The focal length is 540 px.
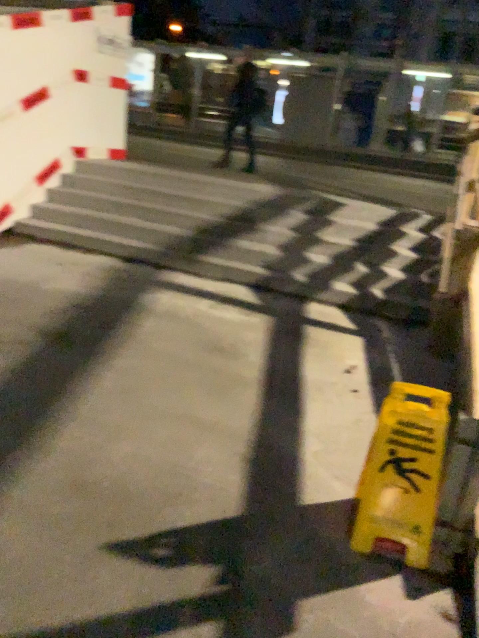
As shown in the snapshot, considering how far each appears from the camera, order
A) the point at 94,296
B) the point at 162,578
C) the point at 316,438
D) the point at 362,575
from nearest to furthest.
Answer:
the point at 162,578
the point at 362,575
the point at 316,438
the point at 94,296

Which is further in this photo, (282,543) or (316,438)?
(316,438)

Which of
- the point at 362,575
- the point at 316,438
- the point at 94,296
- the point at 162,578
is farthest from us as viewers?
the point at 94,296

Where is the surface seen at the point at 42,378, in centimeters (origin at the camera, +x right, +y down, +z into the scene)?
(-108, 37, 296)

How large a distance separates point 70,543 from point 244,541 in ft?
2.02

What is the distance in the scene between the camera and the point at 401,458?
2.00 m

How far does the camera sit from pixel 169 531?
1.96 m

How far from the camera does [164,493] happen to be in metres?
2.16

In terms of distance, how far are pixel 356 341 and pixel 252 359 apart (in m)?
1.02

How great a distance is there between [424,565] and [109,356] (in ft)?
7.07

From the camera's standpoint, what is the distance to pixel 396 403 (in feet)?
6.68

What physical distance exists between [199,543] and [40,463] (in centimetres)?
79

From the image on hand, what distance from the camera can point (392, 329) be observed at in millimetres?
4605

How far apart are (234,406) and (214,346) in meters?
0.87

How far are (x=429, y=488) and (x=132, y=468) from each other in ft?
3.94

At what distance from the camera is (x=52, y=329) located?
3.69 meters

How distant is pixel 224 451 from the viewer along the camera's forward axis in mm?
2529

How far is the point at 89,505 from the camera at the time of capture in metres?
2.05

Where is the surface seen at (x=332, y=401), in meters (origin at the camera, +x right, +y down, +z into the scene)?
(0.55, 0.53, 3.18)

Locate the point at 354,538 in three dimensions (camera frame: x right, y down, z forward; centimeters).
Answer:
(43, 84, 198)

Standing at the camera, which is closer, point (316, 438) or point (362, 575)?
point (362, 575)

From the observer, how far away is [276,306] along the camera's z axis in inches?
194
